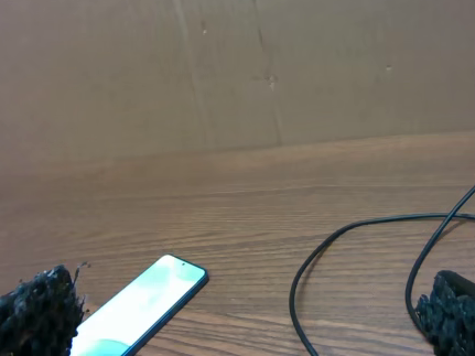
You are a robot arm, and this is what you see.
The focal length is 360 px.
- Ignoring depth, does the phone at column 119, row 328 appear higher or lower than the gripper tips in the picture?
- The phone at column 119, row 328 is lower in the picture.
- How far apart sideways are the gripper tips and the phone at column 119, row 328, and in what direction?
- About 5.2 inches to the left.
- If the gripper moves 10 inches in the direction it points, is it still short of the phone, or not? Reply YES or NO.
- NO.
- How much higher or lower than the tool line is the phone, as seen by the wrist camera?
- Should be 8.4 inches down.
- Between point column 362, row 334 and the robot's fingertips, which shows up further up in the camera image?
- In the camera image, the robot's fingertips appear further up.
